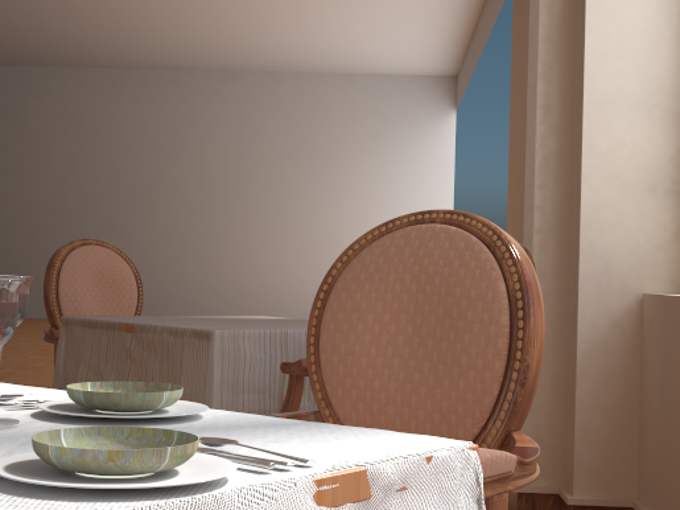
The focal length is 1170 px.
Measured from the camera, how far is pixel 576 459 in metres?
3.66

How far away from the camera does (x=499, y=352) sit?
63.5 inches

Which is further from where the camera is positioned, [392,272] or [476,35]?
[476,35]

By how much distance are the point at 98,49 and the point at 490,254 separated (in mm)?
16020

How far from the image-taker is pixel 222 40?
16.0m

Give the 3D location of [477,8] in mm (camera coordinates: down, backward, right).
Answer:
(-2885, -13702, 1608)

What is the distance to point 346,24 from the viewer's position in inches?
582

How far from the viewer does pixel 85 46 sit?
1678 centimetres

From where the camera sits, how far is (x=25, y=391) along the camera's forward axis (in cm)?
138

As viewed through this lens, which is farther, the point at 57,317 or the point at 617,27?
the point at 57,317

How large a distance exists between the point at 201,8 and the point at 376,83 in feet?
15.8

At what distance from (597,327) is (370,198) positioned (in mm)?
14676

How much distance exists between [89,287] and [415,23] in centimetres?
1102

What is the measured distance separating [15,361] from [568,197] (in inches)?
286

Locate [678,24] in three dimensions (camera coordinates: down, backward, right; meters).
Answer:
(-0.72, -3.68, 1.06)

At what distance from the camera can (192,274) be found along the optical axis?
18.4 meters

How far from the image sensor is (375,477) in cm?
94

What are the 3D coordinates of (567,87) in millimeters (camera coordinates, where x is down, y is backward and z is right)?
(-552, -3869, 750)

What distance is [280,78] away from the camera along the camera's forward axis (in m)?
18.4

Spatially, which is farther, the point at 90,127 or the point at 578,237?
the point at 90,127

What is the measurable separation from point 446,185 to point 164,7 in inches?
234

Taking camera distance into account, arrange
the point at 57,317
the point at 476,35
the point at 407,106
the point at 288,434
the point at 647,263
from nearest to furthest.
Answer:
the point at 288,434 < the point at 647,263 < the point at 57,317 < the point at 476,35 < the point at 407,106

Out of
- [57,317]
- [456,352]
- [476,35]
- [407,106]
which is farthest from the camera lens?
[407,106]
